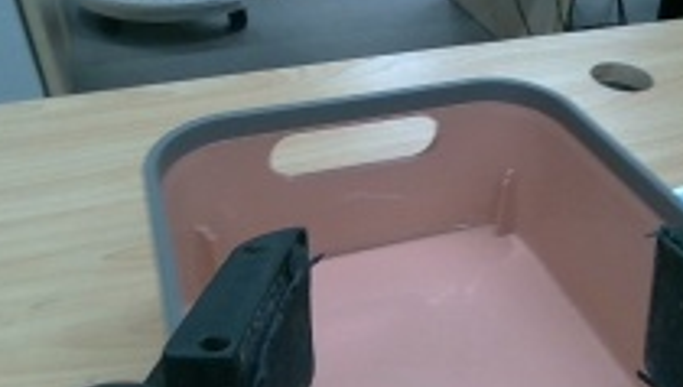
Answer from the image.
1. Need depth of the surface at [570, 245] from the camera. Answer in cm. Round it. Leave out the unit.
33
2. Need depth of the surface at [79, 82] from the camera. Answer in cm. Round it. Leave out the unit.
172
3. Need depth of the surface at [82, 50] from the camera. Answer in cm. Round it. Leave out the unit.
185
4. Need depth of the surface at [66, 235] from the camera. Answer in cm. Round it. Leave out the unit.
39
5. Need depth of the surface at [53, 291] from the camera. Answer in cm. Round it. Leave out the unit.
35
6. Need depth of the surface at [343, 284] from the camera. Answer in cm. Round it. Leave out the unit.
35
